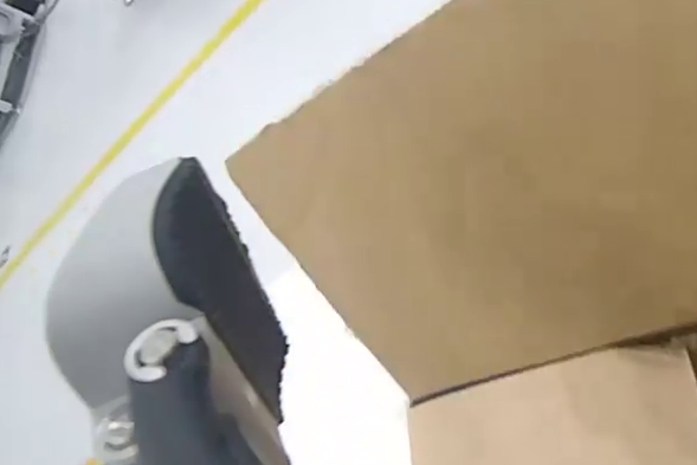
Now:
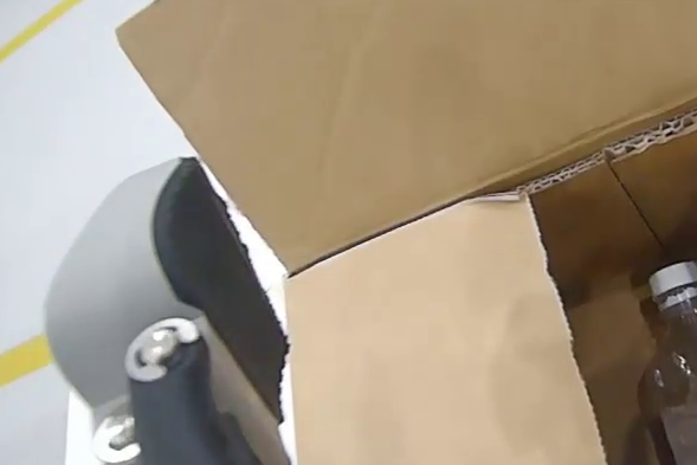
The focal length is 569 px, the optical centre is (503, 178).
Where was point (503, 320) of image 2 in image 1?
out of view
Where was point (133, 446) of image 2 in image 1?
on the gripper
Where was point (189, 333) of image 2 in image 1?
on the gripper
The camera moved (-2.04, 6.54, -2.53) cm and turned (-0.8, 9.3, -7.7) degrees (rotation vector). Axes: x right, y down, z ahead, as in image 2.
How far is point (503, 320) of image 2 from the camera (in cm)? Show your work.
Same point in image 1: out of view, so can't triangulate
Depth ≈ 20.7 cm
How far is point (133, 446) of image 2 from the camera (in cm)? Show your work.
Same point in image 1: it moves with the camera, so can't triangulate
Depth ≈ 8.2 cm
